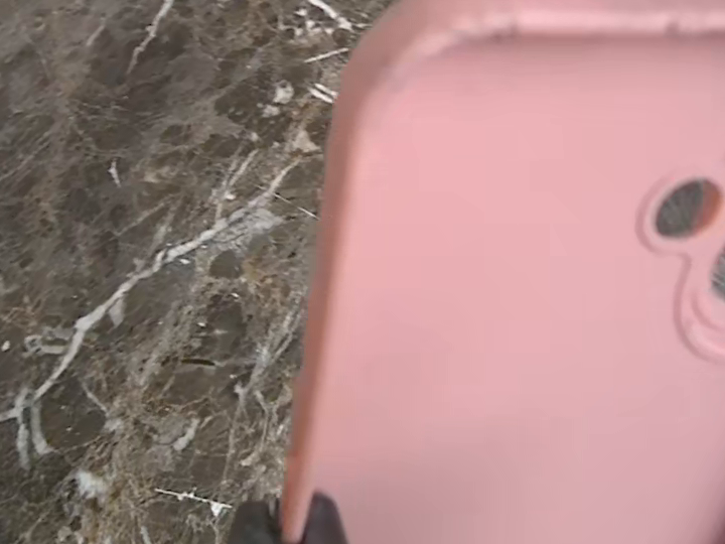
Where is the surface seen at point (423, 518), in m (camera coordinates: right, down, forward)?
(0.008, 0.031, 0.103)

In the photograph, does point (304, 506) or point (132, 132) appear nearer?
point (304, 506)

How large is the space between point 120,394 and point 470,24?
1.003ft

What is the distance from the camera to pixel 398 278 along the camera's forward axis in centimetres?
7.8

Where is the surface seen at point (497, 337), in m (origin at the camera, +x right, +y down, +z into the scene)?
(0.016, 0.007, 0.089)

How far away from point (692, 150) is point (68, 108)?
1.239ft

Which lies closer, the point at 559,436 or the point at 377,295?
the point at 377,295

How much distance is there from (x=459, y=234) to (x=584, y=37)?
0.076 ft

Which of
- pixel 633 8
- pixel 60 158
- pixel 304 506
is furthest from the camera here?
pixel 60 158

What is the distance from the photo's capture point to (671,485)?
0.112 meters

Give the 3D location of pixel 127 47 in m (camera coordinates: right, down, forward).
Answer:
(-0.151, -0.134, 0.402)

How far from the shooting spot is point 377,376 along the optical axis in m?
0.087

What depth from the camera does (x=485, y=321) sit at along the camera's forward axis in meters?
0.087

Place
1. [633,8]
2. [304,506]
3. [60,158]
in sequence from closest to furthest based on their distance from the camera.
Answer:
[633,8] < [304,506] < [60,158]

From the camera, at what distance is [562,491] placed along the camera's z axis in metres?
0.107

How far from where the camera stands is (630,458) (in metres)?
0.107

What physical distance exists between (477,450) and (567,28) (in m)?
0.056

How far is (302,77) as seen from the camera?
40.7cm

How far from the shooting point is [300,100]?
401 millimetres

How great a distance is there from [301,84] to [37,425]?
22.7cm

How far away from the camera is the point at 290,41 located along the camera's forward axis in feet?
1.369

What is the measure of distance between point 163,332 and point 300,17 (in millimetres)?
212

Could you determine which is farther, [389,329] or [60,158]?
[60,158]
